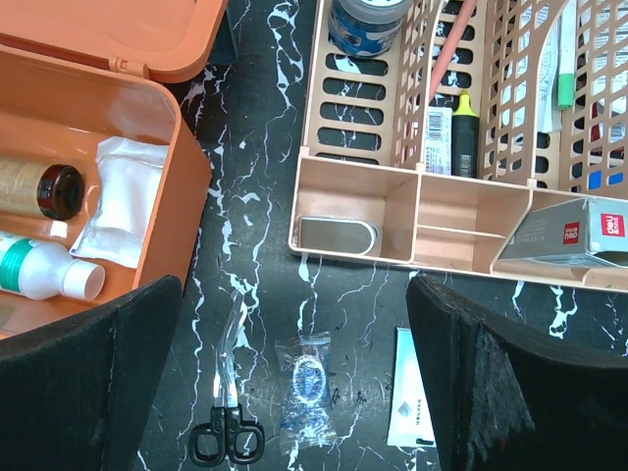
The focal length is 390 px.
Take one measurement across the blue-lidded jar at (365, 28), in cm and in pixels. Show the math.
Real size ≈ 6.1 cm
Edges: (329, 28), (399, 28)
Size in the image = 399 - 329 = 70 px
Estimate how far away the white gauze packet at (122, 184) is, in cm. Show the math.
Real size ≈ 10.1 cm
Edges: (103, 258), (134, 142)
Size in the image = sqrt((134 - 103)^2 + (258 - 142)^2) = 120 px
Distance from the camera = focal length * real size / size in the image = 390 * 10.1 / 120 = 32.8 cm
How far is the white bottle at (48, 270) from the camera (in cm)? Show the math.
Real size ≈ 4.3 cm
Edges: (43, 298), (55, 243)
Size in the image = sqrt((55 - 43)^2 + (298 - 243)^2) = 56 px
Distance from the camera = focal length * real size / size in the image = 390 * 4.3 / 56 = 29.9 cm
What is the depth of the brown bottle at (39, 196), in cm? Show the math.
Real size ≈ 3.9 cm
Edges: (37, 215), (43, 164)
Size in the image = sqrt((43 - 37)^2 + (215 - 164)^2) = 51 px
Distance from the camera = focal length * real size / size in the image = 390 * 3.9 / 51 = 29.8 cm
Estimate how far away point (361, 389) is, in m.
0.335
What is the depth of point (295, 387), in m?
0.315
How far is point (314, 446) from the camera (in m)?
0.328
